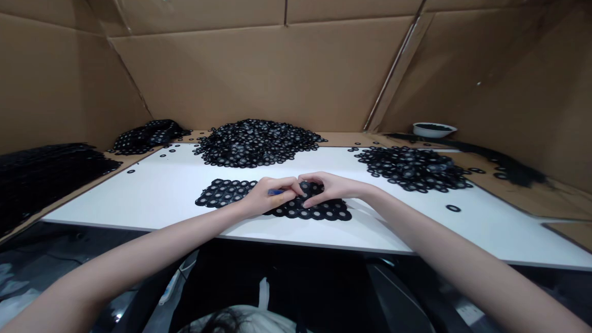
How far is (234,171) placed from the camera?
1.352ft

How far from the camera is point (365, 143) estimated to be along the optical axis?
0.632 metres

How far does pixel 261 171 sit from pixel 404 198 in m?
0.316

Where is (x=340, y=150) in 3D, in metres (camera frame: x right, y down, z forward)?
(0.139, -0.073, 0.573)

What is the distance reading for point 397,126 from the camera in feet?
2.268

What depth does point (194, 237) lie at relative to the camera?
213mm

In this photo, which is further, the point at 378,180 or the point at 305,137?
the point at 305,137

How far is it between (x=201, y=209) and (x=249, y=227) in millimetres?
137

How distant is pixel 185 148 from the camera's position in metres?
0.512

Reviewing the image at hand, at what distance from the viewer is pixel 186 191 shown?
1.138 ft

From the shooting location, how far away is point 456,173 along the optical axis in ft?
1.481

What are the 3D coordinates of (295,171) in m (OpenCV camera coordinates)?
(-0.005, 0.018, 0.435)

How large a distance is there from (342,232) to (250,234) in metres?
0.147

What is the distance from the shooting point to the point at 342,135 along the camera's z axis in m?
0.692

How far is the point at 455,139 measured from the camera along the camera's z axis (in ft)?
2.234

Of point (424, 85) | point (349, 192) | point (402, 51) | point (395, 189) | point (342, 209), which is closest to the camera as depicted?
point (349, 192)

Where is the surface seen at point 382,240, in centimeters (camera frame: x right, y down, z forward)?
(12.4, 14.6, 28.2)

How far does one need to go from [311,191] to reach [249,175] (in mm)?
160

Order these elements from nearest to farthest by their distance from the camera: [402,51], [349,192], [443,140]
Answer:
1. [349,192]
2. [402,51]
3. [443,140]

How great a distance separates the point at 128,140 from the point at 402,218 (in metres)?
0.769

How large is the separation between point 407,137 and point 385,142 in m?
0.116

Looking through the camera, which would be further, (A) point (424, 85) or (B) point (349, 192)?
(A) point (424, 85)
